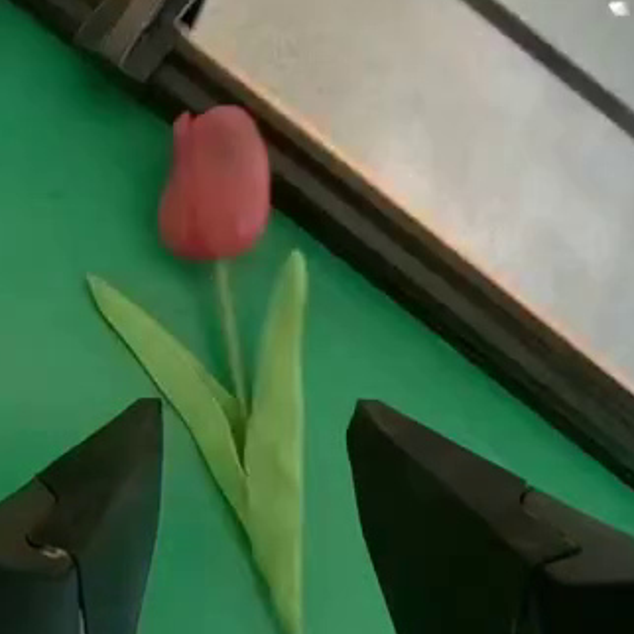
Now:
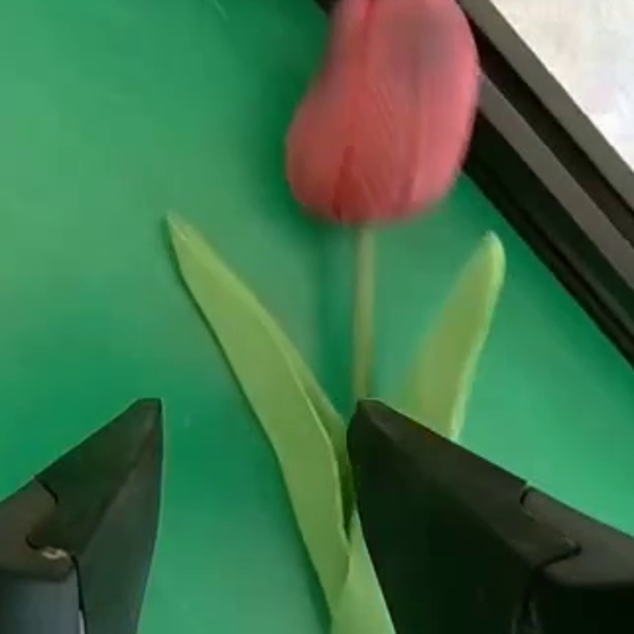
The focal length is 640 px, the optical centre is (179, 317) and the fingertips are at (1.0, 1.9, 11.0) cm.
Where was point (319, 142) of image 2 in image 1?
[176, 212]
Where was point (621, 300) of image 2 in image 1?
[395, 275]
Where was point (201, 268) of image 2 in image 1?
[113, 304]
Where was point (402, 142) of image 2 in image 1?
[226, 204]
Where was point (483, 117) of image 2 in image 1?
[280, 176]
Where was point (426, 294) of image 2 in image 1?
[261, 296]
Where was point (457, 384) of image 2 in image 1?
[292, 357]
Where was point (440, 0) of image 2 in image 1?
[235, 116]
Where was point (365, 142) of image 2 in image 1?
[203, 207]
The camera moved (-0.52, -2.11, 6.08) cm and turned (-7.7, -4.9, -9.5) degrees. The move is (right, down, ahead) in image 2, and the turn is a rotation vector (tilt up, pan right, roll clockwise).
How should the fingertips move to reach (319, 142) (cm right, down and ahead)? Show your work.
Same point in image 1: (176, 212)
Lens distortion: small
Corrected for the turn = (176, 212) rotated by (7.7, 4.9, 9.5) degrees = (257, 126)
Parallax in x = 257 - 319 = -62 px
Pixels from centre = 257 - 179 = 78 px
Depth = (focal length · move right - pixels from centre · move ahead) / parallax = (640 · (-0.52) - 78 · 6.08) / (-62) = (-332.8 - 474.24) / (-62) = -807.04 / (-62) = 13.0 cm
Right of the camera = (x - centre x) · depth / focal length = (319 - 179) · 13.0 / 640 = 2.8 cm
Down from the camera = (y - centre y) · depth / focal length = (142 - 317) · 13.0 / 640 = -3.6 cm
From the fingertips = (right, down, depth) - fingertips = (2.8, -3.6, 13.0) - (1.0, 1.9, 11.0) = (1.8, -5.5, 2.0) cm
Is that point where the fingertips would close? no
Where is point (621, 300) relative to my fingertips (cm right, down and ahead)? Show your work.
Same point in image 1: (395, 275)
Lens distortion: small
Corrected for the turn = (395, 275) rotated by (7.7, 4.9, 9.5) degrees = (473, 228)
Parallax in x = 473 - 621 = -148 px
Pixels from centre = 473 - 179 = 294 px
Depth = (focal length · move right - pixels from centre · move ahead) / parallax = (640 · (-0.52) - 294 · 6.08) / (-148) = (-332.8 - 1787.52) / (-148) = -2120.32 / (-148) = 14.3 cm
Right of the camera = (x - centre x) · depth / focal length = (621 - 179) · 14.3 / 640 = 9.9 cm
Down from the camera = (y - centre y) · depth / focal length = (300 - 317) · 14.3 / 640 = -0.4 cm
From the fingertips = (right, down, depth) - fingertips = (9.9, -0.4, 14.3) - (1.0, 1.9, 11.0) = (8.9, -2.3, 3.3) cm
Is that point where the fingertips would close? no
